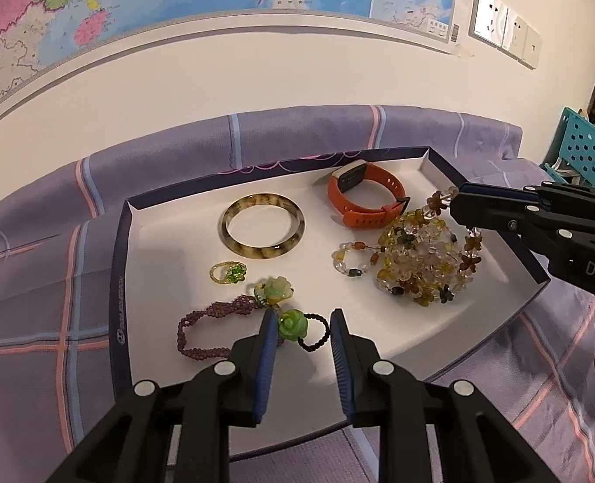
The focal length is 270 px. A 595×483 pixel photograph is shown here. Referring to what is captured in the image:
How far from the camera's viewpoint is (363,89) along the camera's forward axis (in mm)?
276

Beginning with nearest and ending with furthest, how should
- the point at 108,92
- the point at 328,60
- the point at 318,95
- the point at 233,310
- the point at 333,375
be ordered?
the point at 333,375 < the point at 233,310 < the point at 108,92 < the point at 328,60 < the point at 318,95

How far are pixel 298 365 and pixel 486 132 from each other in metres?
0.48

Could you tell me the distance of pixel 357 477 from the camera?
0.10 metres

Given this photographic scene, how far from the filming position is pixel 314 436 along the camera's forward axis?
8.9 centimetres

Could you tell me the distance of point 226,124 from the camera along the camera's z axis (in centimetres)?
24.4

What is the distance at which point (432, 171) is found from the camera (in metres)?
0.26

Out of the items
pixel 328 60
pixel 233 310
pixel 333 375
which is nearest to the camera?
pixel 333 375

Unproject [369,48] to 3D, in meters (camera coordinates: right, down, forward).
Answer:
(0.080, -0.220, 0.239)

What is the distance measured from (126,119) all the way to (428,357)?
32.6 centimetres

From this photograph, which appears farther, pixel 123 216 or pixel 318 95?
pixel 318 95

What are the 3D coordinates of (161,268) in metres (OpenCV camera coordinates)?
(-0.096, 0.018, 0.171)

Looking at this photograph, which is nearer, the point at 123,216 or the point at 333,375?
the point at 333,375

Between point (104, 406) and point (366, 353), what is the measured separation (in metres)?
0.15

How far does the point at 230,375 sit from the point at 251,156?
0.24 m

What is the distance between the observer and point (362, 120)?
28.4 centimetres

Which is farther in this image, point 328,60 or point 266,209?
point 328,60

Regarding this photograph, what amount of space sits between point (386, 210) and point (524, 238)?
0.358 feet

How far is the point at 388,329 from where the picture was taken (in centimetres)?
15.2

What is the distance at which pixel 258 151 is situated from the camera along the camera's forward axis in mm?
268

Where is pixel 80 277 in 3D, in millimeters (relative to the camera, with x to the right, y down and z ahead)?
(-174, 27, 160)

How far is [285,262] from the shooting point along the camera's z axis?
7.12 inches

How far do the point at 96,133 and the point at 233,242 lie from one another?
7.85 inches
